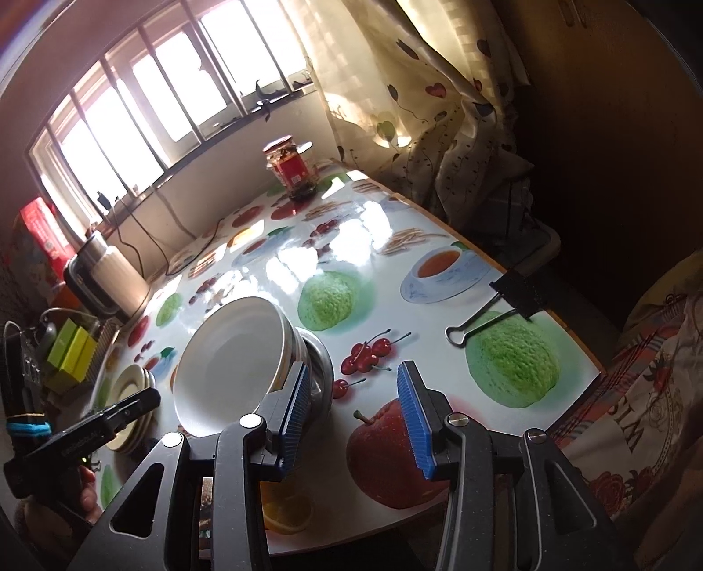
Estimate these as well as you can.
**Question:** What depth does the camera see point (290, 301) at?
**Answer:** around 0.33 m

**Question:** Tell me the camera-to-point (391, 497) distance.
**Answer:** around 0.15 m

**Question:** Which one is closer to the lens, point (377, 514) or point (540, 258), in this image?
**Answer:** point (377, 514)

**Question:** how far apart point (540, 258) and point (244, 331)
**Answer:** around 0.75 m

